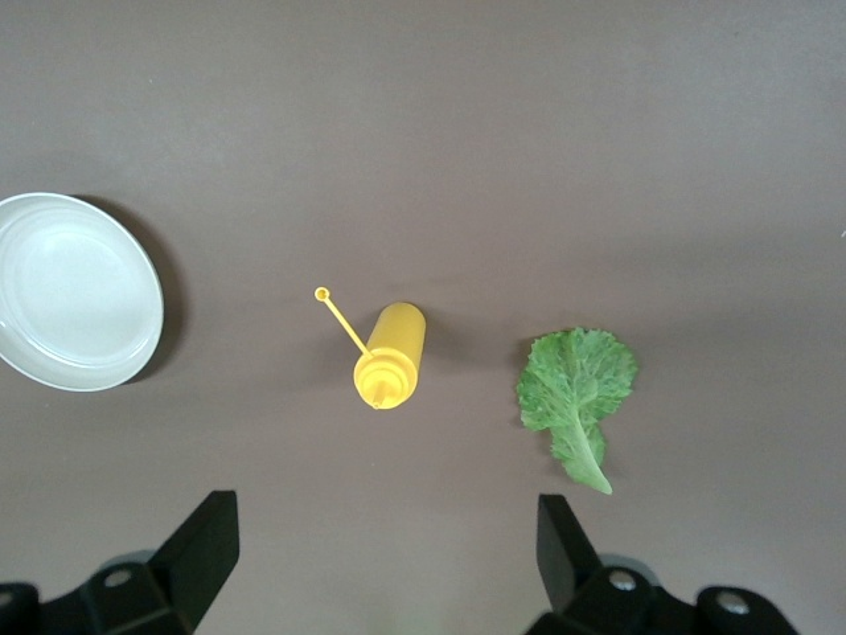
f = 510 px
Input: How much lateral travel brings the tool tip in line with the yellow squeeze bottle, in centimeters?
Output: Best guess: 1.5 cm to the left.
Input: What lateral correction lines the TCP up with the green lettuce leaf, in centimeters?
Output: 15.9 cm to the right or so.
Input: how far do the fingers have to go forward to get to the yellow squeeze bottle
In centimeters, please.
Output: 20.1 cm more.
Input: Robot, how far forward along the gripper's pointing direction is the green lettuce leaf from your fingertips, in centimeters?
Output: Estimated 32.6 cm.
